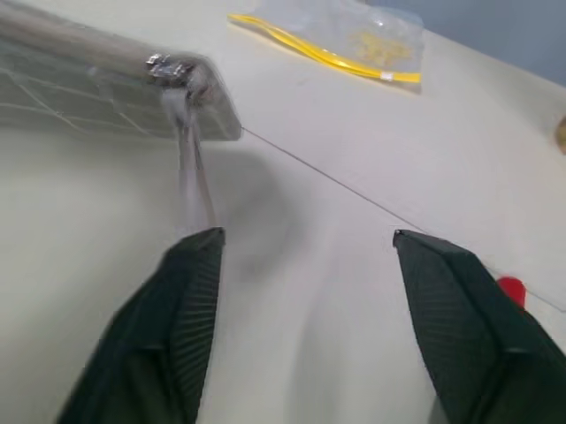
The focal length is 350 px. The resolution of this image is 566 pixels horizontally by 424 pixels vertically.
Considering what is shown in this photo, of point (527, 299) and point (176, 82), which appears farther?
point (527, 299)

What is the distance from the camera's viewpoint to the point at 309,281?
0.19 metres

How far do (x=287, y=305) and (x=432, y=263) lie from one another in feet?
0.36

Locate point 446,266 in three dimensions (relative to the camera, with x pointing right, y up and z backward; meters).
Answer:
(0.034, -0.011, -0.071)

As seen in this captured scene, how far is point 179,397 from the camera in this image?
0.06m

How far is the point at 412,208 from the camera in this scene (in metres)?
0.25

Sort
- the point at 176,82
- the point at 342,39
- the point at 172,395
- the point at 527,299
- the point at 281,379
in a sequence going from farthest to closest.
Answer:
the point at 342,39, the point at 527,299, the point at 281,379, the point at 176,82, the point at 172,395

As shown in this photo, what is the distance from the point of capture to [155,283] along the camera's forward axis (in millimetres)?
68

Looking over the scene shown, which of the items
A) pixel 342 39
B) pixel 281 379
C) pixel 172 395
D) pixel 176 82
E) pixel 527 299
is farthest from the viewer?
pixel 342 39

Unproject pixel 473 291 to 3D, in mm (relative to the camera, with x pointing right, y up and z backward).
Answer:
(36, -15, -64)

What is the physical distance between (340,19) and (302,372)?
44.6 cm

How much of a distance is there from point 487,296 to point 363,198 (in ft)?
0.63

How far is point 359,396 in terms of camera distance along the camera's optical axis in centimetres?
15.4

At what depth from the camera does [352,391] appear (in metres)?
0.15

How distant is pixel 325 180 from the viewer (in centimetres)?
25.6

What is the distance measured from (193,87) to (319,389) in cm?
13.4

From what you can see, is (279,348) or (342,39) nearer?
(279,348)

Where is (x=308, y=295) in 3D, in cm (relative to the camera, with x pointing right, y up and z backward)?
(1.5, -4.4, -18.3)

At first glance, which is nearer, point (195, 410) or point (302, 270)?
point (195, 410)

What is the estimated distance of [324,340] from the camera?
0.17m

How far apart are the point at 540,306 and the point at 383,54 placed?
31.3 centimetres

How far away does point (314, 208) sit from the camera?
0.766 ft

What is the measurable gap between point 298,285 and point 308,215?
0.06 m
